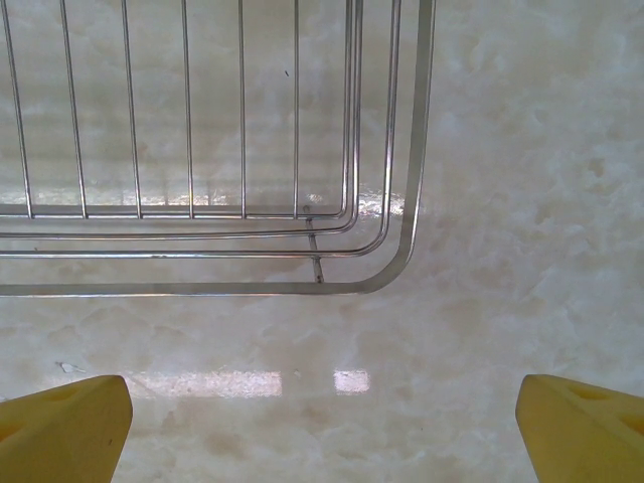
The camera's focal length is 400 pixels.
> Determine the distance from the surface at 345,136 to the surface at 33,37. Answer in a sentence.
The distance of the surface at 345,136 from the surface at 33,37 is about 188 millimetres.
> Camera-to-surface at 56,279 range? Answer in a sentence.
From the look of it, the surface at 56,279 is 251 millimetres from the camera.
> Let me know the depth of the surface at 33,37. Answer in a sentence.
Measured from the camera, the surface at 33,37 is 224 millimetres away.
> Along the viewing direction, how far away is the surface at 582,103? Answer in a sentence.
The surface at 582,103 lies at roughly 258 millimetres from the camera.
> Is the surface at 345,136 nearer than 400 millimetres to the camera or not? Write 1 for yes and 0 for no.
1
> How far off is the surface at 417,248 from whoever took this picture? Answer in a sentence.
The z-distance from the camera to the surface at 417,248 is 268 millimetres.
> How far off is the surface at 56,279 from the surface at 506,96? Answer in a sentence.
The Euclidean distance from the surface at 506,96 to the surface at 56,279 measures 312 millimetres.
